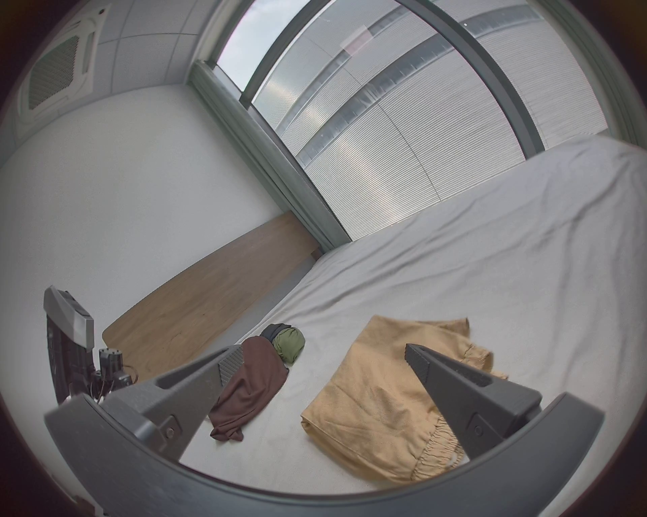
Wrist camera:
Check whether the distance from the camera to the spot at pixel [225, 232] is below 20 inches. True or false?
False
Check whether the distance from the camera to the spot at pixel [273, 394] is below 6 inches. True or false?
False
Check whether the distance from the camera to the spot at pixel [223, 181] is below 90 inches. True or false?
True
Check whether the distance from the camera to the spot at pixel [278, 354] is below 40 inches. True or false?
True
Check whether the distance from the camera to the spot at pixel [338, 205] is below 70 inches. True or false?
True
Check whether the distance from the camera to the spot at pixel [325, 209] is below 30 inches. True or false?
False
